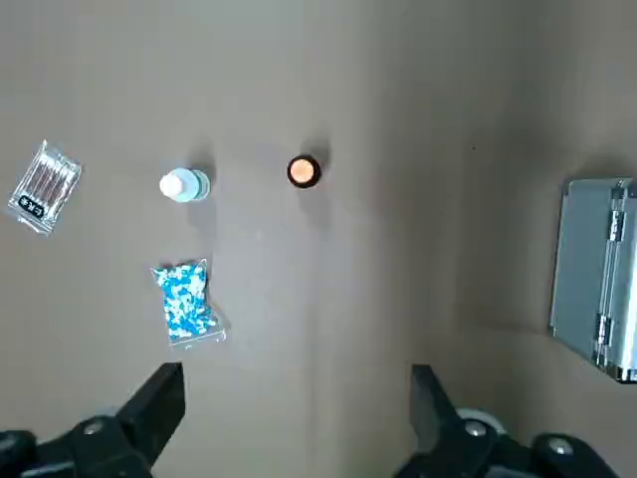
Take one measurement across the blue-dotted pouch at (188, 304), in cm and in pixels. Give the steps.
Physical size ≈ 12.3 cm
Endpoints: (179, 265), (197, 338)
Size in the image = √((197 - 179)² + (338 - 265)²) = 75 px
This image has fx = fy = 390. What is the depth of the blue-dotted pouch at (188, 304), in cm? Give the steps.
Depth = focal length · physical size / size in the image = 390 · 12.3 / 75 = 64.0 cm
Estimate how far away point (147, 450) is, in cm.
11.3
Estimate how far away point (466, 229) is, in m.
0.59
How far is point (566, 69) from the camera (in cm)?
55.5
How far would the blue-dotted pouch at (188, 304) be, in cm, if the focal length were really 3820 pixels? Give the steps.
Depth = focal length · physical size / size in the image = 3820 · 12.3 / 75 = 626.5 cm
